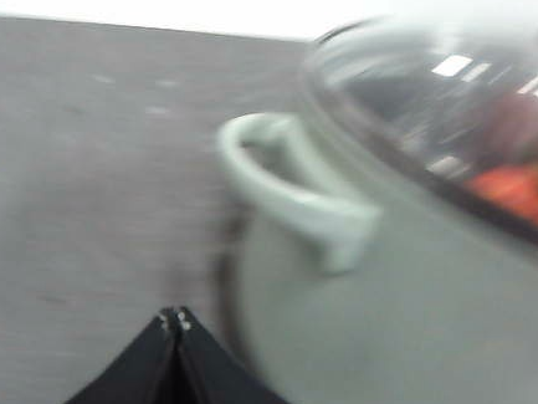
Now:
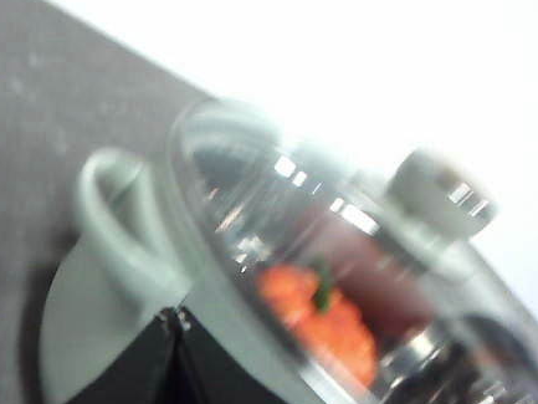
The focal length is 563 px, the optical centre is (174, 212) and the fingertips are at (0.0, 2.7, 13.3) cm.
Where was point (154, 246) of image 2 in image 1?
[324, 185]
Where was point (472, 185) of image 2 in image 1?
out of view
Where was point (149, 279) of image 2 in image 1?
[328, 217]
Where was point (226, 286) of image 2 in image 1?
[429, 199]
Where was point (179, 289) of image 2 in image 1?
[367, 216]
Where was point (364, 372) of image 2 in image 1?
out of view
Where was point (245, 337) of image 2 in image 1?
[470, 245]
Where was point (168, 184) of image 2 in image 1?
[319, 121]
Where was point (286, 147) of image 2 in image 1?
[449, 44]
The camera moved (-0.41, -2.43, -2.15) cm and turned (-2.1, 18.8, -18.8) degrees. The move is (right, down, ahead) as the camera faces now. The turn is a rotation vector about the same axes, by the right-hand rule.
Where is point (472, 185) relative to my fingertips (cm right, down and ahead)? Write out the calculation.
Same point in image 1: out of view, so can't triangulate
Depth ~ 24.5 cm
Right of the camera = (x - centre x) * depth / focal length = (472 - 174) * 24.5 / 563 = 13.0 cm
Down from the camera = (y - centre y) * depth / focal length = (185 - 212) * 24.5 / 563 = -1.2 cm
Offset = (right, down, depth) - fingertips = (13.0, -1.2, 24.5) - (0.0, 2.7, 13.3) = (13.0, -3.9, 11.2) cm
Between the fingers? no
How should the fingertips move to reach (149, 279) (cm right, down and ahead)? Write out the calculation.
Same point in image 1: (328, 217)
Lens distortion: small
With the camera's turn undone = (328, 217) rotated by (2.1, -18.8, 18.8) degrees = (137, 215)
Disparity in y = 215 - 279 = -64 px
Pixels from centre = 215 - 212 = 3 px
Depth = (focal length * move down - pixels from centre * move ahead) / disparity = (563 * (-2.43) - 3 * (-2.15)) / (-64) = (-1368.09 - (-6.45)) / (-64) = -1361.64 / (-64) = 21.3 cm
Right of the camera = (x - centre x) * depth / focal length = (149 - 174) * 21.3 / 563 = -0.9 cm
Down from the camera = (y - centre y) * depth / focal length = (279 - 212) * 21.3 / 563 = 2.5 cm
Offset = (right, down, depth) - fingertips = (-0.9, 2.5, 21.3) - (0.0, 2.7, 13.3) = (-0.9, -0.2, 8.0) cm
Between the fingers? no
